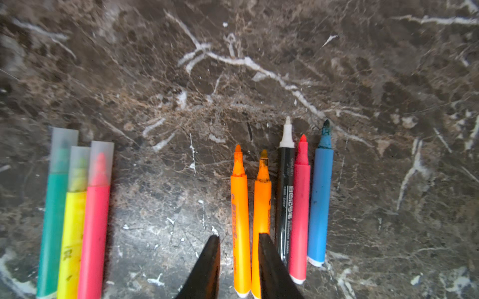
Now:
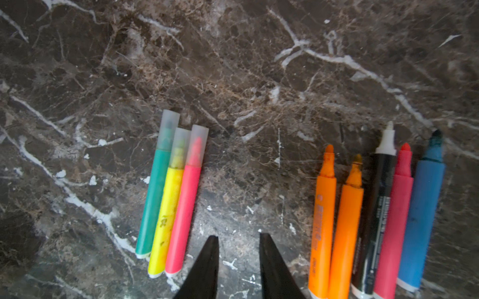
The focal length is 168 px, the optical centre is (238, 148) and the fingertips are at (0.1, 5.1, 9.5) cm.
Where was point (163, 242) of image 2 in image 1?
[70, 275]
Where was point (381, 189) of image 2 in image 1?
[284, 180]
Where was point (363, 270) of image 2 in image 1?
[278, 257]
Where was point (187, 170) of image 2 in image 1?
[91, 191]
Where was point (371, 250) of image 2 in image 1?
[282, 237]
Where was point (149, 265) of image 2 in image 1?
out of view
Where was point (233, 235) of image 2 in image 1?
[155, 250]
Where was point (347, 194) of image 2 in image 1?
[257, 189]
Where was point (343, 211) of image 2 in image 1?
[256, 205]
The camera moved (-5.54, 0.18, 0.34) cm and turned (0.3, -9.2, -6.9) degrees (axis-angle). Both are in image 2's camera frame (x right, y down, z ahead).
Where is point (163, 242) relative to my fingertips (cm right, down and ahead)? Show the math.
Same point in image 1: (70, 275)
Lens distortion: small
With the camera's turn undone = (70, 275) rotated by (-0.3, 9.2, 6.9) degrees = (105, 242)
Parallax in x = 105 - 163 = -58 px
Pixels from centre = 105 - 238 = -133 px
Depth = (focal length * move right - pixels from centre * move ahead) / parallax = (168 * (-5.54) - (-133) * 0.34) / (-58) = (-930.72 - (-45.22)) / (-58) = -885.5 / (-58) = 15.3 cm
Right of the camera ~ -6.9 cm
Down from the camera ~ 8.0 cm
Offset = (right, down, depth) - fingertips = (-6.9, 8.0, 15.3) - (0.1, 5.1, 9.5) = (-7.0, 2.9, 5.8) cm
Between the fingers? no
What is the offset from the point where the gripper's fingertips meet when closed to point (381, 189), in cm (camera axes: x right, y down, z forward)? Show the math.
Same point in image 1: (284, 180)
Lens distortion: small
With the camera's turn undone = (284, 180) rotated by (-0.3, 9.2, 6.9) degrees = (310, 190)
Parallax in x = 310 - 381 = -71 px
Pixels from centre = 310 - 238 = 72 px
Depth = (focal length * move right - pixels from centre * move ahead) / parallax = (168 * (-5.54) - 72 * 0.34) / (-71) = (-930.72 - 24.48) / (-71) = -955.2 / (-71) = 13.5 cm
Right of the camera ~ 11.5 cm
Down from the camera ~ 3.1 cm
Offset = (right, down, depth) - fingertips = (11.5, 3.1, 13.5) - (0.1, 5.1, 9.5) = (11.4, -2.0, 4.0) cm
Between the fingers? no
